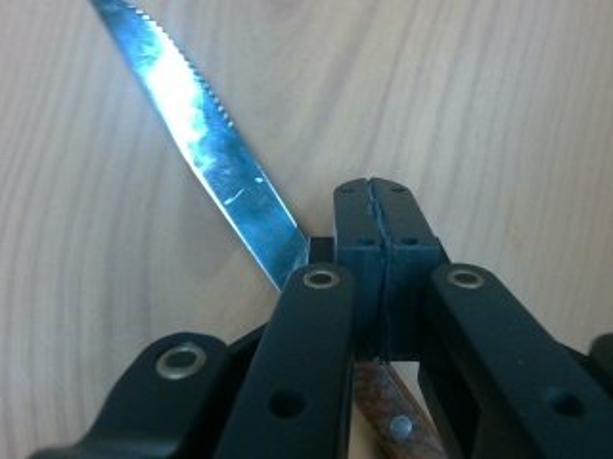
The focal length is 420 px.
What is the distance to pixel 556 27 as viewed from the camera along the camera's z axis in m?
0.118

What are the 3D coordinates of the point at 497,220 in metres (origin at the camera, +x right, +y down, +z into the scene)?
(0.056, -0.003, 0.117)

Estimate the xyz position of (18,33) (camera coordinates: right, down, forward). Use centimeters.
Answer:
(-7.7, -5.2, 11.6)

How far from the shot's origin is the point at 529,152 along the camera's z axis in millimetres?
117

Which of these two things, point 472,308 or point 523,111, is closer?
point 472,308

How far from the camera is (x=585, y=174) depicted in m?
0.118

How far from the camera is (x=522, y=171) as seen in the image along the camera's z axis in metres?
0.117

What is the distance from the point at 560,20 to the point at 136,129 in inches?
5.01

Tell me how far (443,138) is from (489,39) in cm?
3.3

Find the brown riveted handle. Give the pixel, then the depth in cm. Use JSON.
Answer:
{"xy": [397, 421], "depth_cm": 9.9}

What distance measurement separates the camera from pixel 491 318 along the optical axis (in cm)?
6.2

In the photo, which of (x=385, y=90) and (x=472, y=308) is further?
(x=385, y=90)

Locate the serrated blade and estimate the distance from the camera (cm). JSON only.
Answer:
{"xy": [205, 152], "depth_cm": 11.6}

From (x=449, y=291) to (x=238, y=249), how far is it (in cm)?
6.4

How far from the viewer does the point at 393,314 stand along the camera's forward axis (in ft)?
0.265

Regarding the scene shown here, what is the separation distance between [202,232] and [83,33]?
0.063 meters

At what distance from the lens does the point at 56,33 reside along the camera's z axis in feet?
0.380

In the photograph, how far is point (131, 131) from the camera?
0.381ft
